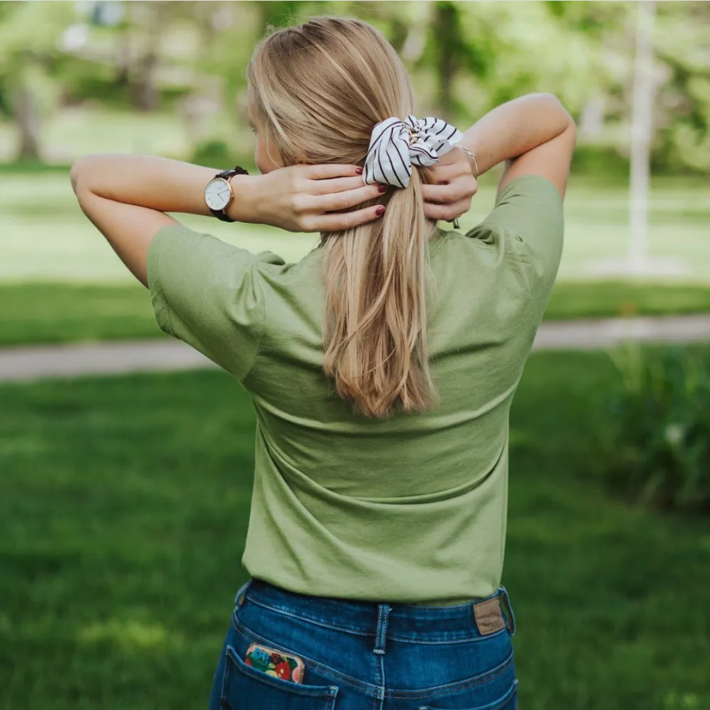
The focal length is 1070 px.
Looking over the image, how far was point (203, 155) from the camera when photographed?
1380 inches

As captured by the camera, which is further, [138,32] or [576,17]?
[138,32]

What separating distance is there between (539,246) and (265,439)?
1.73 ft

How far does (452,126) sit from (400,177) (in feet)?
0.63

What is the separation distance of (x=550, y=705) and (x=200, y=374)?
5337 mm

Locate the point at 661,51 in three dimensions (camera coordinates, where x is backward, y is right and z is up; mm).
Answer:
(-33531, 9564, 9475)

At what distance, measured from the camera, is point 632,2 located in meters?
22.0

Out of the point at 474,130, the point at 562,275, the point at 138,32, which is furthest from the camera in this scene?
the point at 138,32

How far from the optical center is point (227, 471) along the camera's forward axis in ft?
19.2

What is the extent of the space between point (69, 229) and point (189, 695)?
57.9ft

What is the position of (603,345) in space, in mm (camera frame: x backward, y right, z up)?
(-9328, 2155, 83)

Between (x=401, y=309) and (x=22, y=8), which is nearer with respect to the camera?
(x=401, y=309)

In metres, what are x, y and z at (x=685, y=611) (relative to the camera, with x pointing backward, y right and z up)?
(-4.08, 1.26, -0.98)

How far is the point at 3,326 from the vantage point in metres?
9.72

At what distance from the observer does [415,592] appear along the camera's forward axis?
1603mm

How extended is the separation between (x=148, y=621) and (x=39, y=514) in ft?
4.42

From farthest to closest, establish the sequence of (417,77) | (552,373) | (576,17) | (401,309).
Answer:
(417,77)
(576,17)
(552,373)
(401,309)

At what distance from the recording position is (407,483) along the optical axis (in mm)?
1621

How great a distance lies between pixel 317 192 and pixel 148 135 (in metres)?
41.6

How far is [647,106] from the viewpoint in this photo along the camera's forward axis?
1659 centimetres

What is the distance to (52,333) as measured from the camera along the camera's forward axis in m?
9.41

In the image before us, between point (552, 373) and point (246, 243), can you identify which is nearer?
point (552, 373)

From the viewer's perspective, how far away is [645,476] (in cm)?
540
